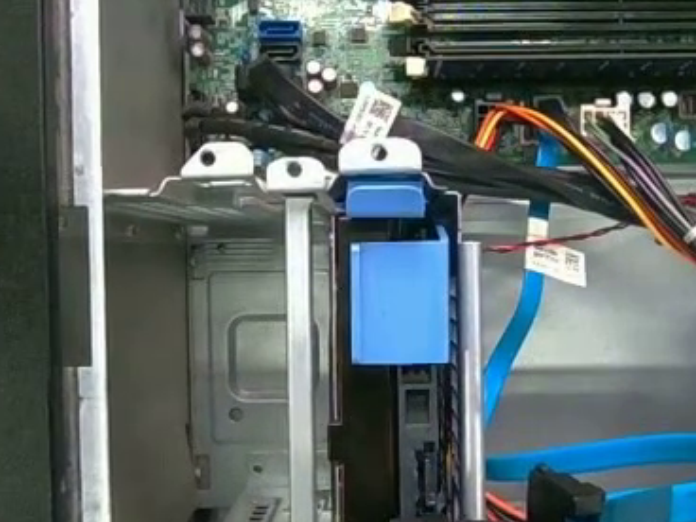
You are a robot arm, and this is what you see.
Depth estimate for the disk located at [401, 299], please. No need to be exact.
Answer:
6 inches.
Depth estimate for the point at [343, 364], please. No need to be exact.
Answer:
6 inches.
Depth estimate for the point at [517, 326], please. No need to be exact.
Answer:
10 inches.
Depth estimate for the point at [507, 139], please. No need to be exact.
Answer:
11 inches.
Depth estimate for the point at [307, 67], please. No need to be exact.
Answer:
12 inches.
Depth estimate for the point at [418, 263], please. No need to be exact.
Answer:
6 inches.
